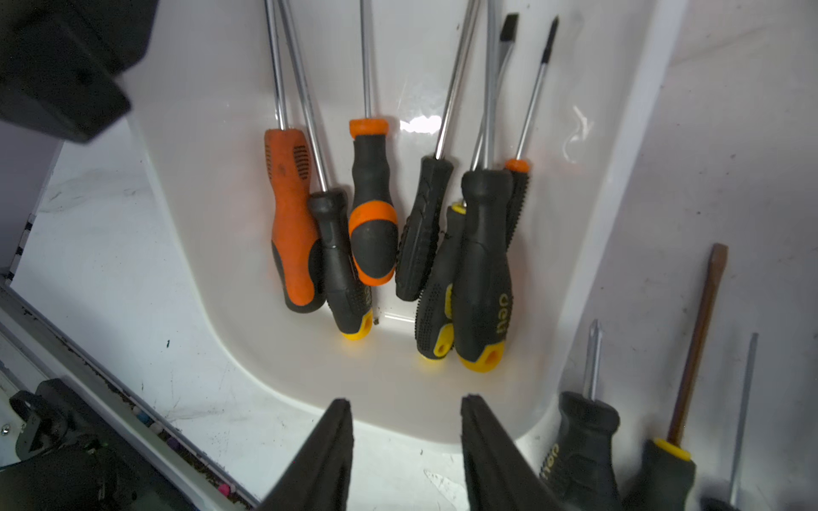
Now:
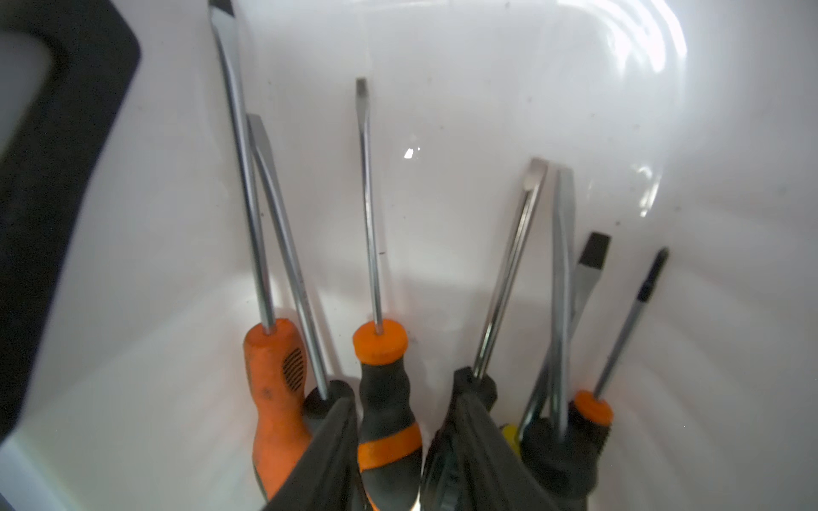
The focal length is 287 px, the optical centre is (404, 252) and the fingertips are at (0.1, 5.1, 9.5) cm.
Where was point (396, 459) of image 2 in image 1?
[376, 219]
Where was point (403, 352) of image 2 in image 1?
[385, 135]
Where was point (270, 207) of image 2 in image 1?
[285, 28]
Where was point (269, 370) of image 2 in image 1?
[284, 149]
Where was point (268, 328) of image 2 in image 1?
[282, 125]
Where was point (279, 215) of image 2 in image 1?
[291, 33]
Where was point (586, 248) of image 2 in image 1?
[504, 26]
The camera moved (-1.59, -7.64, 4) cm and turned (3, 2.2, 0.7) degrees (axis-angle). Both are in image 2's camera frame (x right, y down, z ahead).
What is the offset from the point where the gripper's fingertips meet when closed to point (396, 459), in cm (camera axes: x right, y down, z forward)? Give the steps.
Match in image 1: (376, 219)
Lens distortion: small
Corrected for the turn = (376, 219) rotated by (-3, -2.2, -0.7) degrees = (365, 234)
Disparity in y = 234 − 459 = -225 px
Pixels from centre = 234 − 252 = -18 px
Depth = (focal length × move down − pixels from centre × move ahead) / disparity = (287 × (-7.64) − (-18) × 4) / (-225) = (-2192.68 − (-72)) / (-225) = -2120.68 / (-225) = 9.4 cm
Right of the camera ≈ -0.3 cm
Down from the camera ≈ 6.4 cm
From the fingertips = (right, down, depth) − fingertips = (-0.3, 6.4, 9.4) − (0.1, 5.1, 9.5) = (-0.4, 1.3, -0.1) cm
Would closing now pinch that exact spot? maybe
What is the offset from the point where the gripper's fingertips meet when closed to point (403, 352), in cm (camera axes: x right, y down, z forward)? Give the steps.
Match in image 1: (385, 135)
Lens distortion: small, but non-square pixels can throw off triangulation
Depth by eye ≈ 10.2 cm
Right of the camera ≈ 0.0 cm
Down from the camera ≈ 3.3 cm
From the fingertips = (right, down, depth) − fingertips = (0.0, 3.3, 10.2) − (0.1, 5.1, 9.5) = (-0.1, -1.8, 0.7) cm
Would closing now pinch that exact spot? maybe
